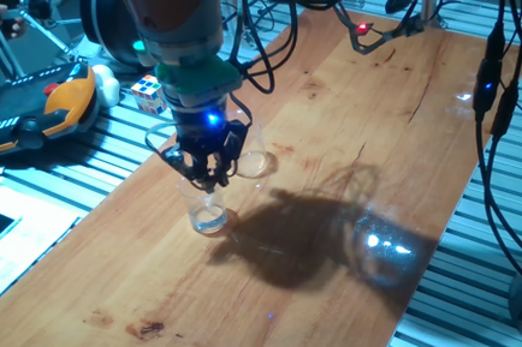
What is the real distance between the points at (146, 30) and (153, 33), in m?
0.010
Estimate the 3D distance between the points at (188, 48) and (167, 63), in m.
0.038
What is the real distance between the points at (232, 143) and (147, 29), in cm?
24.6
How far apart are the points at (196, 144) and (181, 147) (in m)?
0.023
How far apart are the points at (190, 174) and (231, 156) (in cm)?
7.1
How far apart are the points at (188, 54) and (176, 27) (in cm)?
4.0
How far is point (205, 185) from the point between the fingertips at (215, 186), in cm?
2.7
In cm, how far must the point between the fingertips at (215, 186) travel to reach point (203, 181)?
3.3
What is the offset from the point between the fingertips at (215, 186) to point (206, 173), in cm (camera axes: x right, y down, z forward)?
-0.4, -1.8, -4.6
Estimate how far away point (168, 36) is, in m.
0.643
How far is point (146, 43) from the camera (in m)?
0.668
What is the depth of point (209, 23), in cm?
65.5
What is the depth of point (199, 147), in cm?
80.1
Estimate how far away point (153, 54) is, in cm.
67.5
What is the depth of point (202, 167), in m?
0.836
